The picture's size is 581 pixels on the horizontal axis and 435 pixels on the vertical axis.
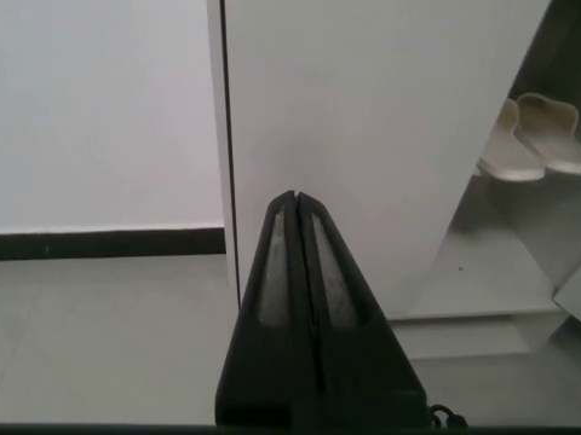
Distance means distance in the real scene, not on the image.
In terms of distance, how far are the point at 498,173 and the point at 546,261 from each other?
309 mm

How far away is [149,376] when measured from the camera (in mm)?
713

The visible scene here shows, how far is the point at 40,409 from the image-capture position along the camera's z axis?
657 millimetres

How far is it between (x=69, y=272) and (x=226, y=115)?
2.277 ft

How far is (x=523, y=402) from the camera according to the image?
73.8cm

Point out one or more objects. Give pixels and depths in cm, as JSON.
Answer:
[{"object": "closed door", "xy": [363, 109], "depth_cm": 39.2}, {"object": "white slippers", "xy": [538, 131], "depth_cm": 61.2}]

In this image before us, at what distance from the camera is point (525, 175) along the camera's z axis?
529 millimetres

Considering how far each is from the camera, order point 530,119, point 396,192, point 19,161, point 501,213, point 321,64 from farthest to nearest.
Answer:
point 501,213 → point 19,161 → point 530,119 → point 396,192 → point 321,64

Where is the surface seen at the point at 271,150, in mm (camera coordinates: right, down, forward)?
(-20, -69, 409)

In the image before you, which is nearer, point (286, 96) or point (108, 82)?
point (286, 96)

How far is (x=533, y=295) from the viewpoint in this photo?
708 millimetres

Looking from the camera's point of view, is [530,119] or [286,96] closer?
[286,96]

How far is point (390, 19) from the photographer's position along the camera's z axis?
339 mm

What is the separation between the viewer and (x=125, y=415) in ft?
2.168

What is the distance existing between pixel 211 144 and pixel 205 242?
24.9 cm

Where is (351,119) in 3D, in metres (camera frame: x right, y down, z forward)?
(0.060, -0.097, 0.397)

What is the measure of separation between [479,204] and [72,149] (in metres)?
0.834

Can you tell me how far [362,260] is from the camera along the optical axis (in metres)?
0.542
